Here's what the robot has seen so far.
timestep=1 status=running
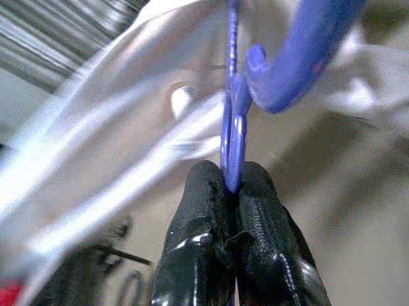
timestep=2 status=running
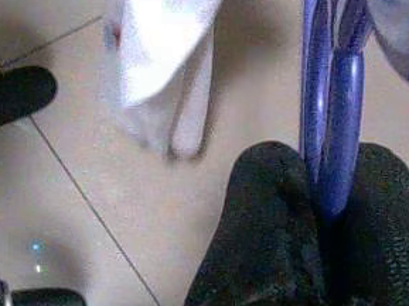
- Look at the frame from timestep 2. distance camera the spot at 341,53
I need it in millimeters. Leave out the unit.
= 70
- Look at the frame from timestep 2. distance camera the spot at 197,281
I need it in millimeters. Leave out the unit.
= 69
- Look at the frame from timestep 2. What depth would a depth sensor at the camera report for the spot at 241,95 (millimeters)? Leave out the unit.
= 866
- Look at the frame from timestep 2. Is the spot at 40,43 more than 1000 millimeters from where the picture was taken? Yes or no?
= no
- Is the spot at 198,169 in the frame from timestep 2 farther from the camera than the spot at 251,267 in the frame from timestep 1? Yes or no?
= yes
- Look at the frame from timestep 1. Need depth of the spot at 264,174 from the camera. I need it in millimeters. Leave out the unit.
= 79
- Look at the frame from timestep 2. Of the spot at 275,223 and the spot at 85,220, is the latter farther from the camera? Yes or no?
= yes
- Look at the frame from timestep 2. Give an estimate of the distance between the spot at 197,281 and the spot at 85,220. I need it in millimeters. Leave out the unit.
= 742
